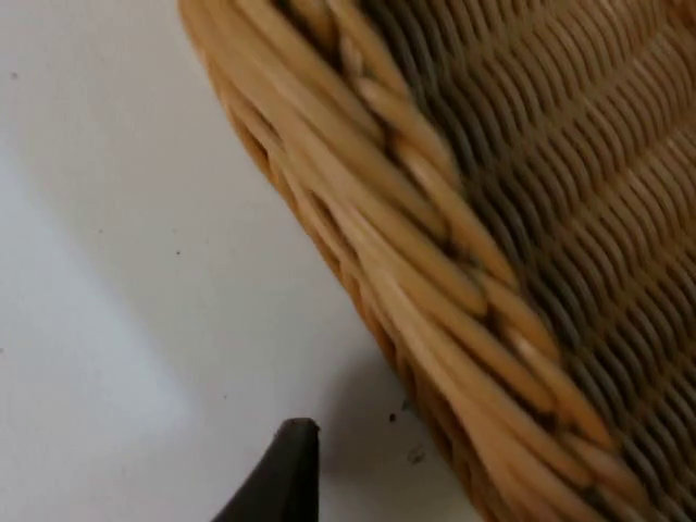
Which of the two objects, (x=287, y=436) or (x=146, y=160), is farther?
(x=146, y=160)

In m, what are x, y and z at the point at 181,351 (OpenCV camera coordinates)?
(-0.034, 0.016, 0.132)

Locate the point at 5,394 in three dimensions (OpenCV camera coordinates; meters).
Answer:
(-0.060, 0.021, 0.116)

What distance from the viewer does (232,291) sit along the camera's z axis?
0.455 feet

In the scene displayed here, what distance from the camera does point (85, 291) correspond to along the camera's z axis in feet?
0.41

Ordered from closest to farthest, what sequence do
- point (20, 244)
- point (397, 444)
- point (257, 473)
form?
point (257, 473), point (20, 244), point (397, 444)

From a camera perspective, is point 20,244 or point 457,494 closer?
point 20,244

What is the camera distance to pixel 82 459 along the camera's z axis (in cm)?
12.0

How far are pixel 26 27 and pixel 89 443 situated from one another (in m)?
0.08

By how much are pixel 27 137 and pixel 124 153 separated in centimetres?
1.7

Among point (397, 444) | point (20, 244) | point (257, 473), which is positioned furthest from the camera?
point (397, 444)

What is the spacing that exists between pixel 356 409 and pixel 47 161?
0.08 metres

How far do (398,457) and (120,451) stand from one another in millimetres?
61

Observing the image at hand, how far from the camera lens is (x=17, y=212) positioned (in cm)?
12.2

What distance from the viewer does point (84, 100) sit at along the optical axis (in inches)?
5.13

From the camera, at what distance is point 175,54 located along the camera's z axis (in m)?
0.14

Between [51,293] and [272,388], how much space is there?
47 millimetres

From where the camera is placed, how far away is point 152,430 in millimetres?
127

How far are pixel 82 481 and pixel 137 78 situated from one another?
0.257 ft

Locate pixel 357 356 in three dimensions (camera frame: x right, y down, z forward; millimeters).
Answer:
(1, 19, 151)

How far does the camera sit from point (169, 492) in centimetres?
12.7

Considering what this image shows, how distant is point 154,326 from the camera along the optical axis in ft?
0.43

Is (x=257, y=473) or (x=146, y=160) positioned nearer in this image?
(x=257, y=473)
